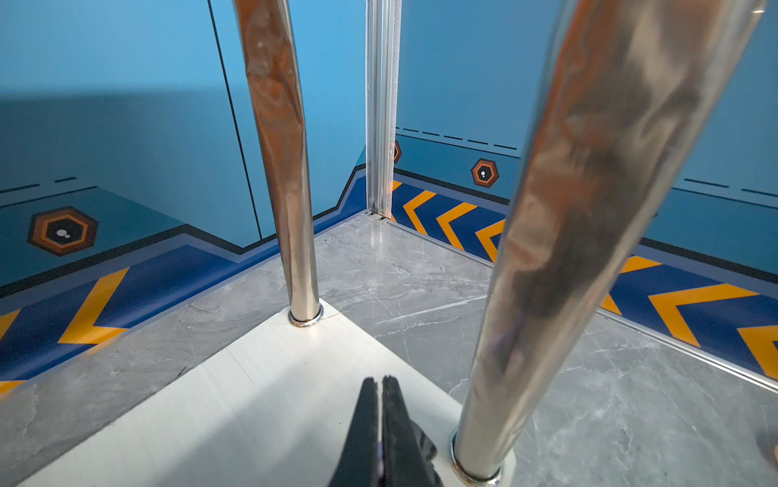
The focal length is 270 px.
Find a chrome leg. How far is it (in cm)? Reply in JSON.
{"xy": [263, 16], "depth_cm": 14.1}
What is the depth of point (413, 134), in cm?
52.1
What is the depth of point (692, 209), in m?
0.318
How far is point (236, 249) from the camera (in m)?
0.414
